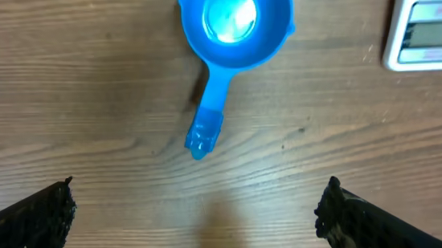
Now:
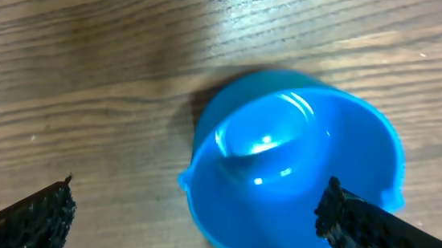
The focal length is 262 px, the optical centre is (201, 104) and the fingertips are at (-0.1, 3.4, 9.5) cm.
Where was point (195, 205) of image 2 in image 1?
[186, 22]
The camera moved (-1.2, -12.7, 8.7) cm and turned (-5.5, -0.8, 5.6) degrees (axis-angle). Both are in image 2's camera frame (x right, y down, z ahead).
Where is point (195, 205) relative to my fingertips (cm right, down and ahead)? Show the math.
Match in image 1: (186, 22)
Lens distortion: small
With the camera's turn undone = (186, 22) rotated by (5.5, 0.8, -5.6) degrees = (180, -5)
Disparity in y = -5 − 205 = -210 px
Pixels from centre = -5 − 104 = -109 px
Depth = (focal length × move down − pixels from centre × move ahead) ÷ disparity = (262 × (-12.7) − (-109) × 8.7) ÷ (-210) = (-3327.4 − (-948.3)) ÷ (-210) = -2379.1 ÷ (-210) = 11.3 cm
Right of the camera = (x − centre x) × depth ÷ focal length = (195 − 201) × 11.3 ÷ 262 = -0.3 cm
Down from the camera = (y − centre y) × depth ÷ focal length = (205 − 104) × 11.3 ÷ 262 = 4.4 cm
Offset = (right, down, depth) − fingertips = (-0.3, 4.4, 11.3) − (-0.1, 3.4, 9.5) = (-0.2, 1.0, 1.8) cm
Would the fingertips close on that exact spot? maybe
